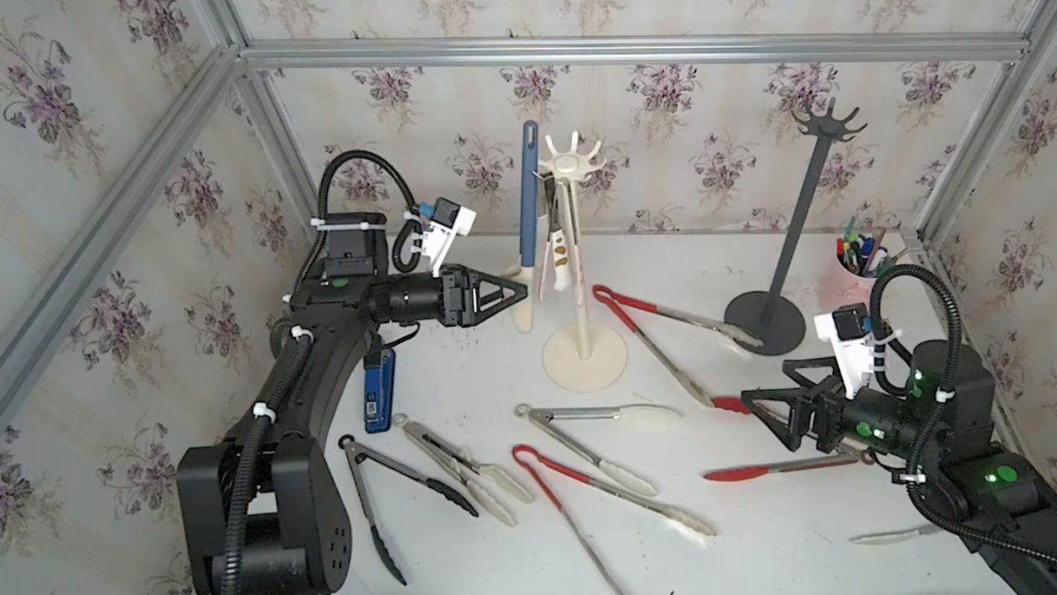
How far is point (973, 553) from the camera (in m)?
0.54
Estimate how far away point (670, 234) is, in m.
1.26
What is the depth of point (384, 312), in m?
0.67
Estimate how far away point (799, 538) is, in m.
0.87
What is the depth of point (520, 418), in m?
0.97
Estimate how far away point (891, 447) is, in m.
0.63
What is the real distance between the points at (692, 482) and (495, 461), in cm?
29.0
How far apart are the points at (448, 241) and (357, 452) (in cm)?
39.1
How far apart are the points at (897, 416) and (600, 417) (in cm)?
46.3
